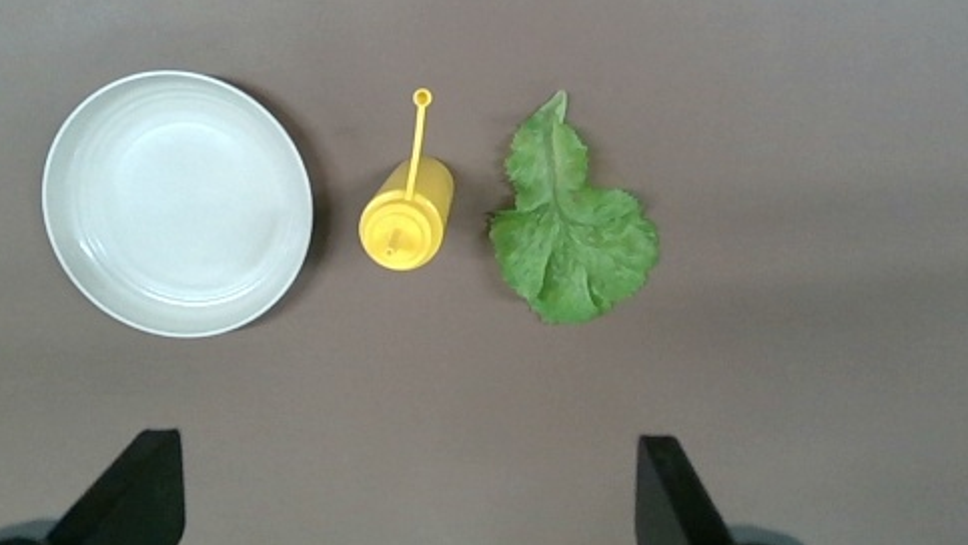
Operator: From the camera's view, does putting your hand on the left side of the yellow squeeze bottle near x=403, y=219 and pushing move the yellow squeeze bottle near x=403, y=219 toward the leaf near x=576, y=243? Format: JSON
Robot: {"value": "yes"}
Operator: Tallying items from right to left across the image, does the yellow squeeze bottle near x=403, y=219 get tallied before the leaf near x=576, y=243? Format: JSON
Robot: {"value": "no"}
